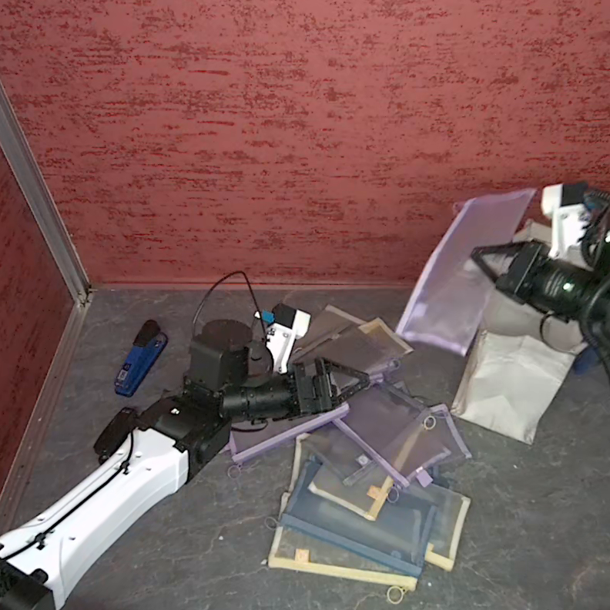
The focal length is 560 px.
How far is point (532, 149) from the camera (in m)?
0.99
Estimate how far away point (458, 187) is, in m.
1.06
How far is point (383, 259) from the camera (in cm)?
119.9
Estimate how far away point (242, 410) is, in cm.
65.8
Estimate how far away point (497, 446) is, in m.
0.99
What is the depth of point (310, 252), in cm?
118.1
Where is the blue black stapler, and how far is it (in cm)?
(149, 339), 108.1 cm
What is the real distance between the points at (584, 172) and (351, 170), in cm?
43.6
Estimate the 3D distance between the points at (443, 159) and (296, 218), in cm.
30.1
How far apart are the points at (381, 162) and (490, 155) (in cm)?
19.5
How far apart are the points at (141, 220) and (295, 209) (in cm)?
31.2
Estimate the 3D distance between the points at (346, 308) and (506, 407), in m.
0.39
